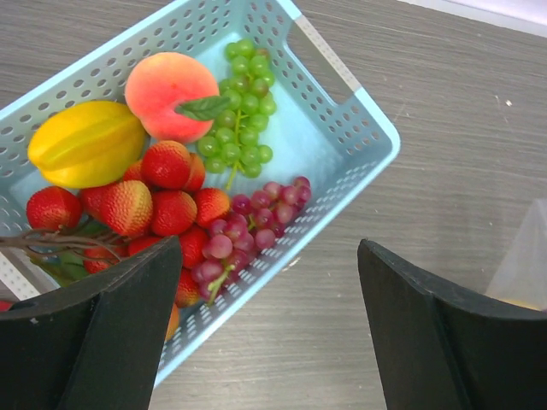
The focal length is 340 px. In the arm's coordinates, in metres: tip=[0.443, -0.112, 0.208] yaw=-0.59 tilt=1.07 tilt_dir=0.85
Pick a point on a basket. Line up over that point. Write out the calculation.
Basket: at (338, 144)
Going straight down, the gripper lands at: (232, 253)
Gap right in the image ≈ 0.112 m
Gap up in the image ≈ 0.116 m
Image right, in the arm's axes = (cos(yaw), sin(yaw)) = (cos(-0.59), sin(-0.59)) = (0.831, -0.556)
Image up, in the arm's axes = (-sin(yaw), cos(yaw)) = (0.556, 0.831)
Move = gap right * image right + gap up * image up = 0.112 * (0.831, -0.556) + 0.116 * (0.556, 0.831) = (0.158, 0.034) m
New position = tip + move = (0.443, -0.112) + (0.158, 0.034) = (0.601, -0.078) m
Distance to move = sqrt(0.158^2 + 0.034^2) = 0.162 m
Lined up before the move (within 0.02 m)? 0.162 >= 0.02, so no
